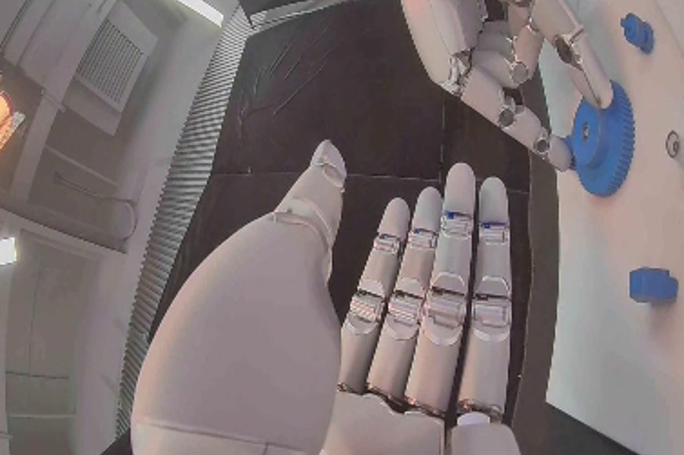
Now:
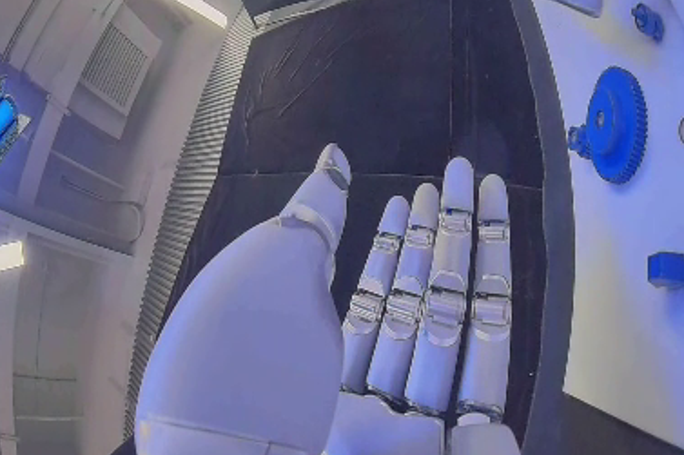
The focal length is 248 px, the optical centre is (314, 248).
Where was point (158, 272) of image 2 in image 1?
[151, 270]
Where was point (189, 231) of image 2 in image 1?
[182, 229]
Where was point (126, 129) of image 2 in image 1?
[120, 125]
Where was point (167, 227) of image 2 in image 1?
[161, 225]
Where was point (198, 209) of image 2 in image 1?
[191, 207]
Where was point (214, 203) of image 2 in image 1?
[208, 202]
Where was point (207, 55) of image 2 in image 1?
[203, 53]
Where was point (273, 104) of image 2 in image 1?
[267, 103]
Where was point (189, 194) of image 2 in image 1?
[182, 192]
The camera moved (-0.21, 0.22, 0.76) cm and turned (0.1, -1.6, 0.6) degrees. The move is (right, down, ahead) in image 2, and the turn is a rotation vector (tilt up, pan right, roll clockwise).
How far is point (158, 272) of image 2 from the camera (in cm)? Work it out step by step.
In image 1: (151, 270)
Lens distortion: too large to triangulate
Estimated depth ≈ 135.4 cm
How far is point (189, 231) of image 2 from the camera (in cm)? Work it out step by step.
In image 1: (182, 229)
Lens distortion: too large to triangulate
Estimated depth ≈ 126.7 cm
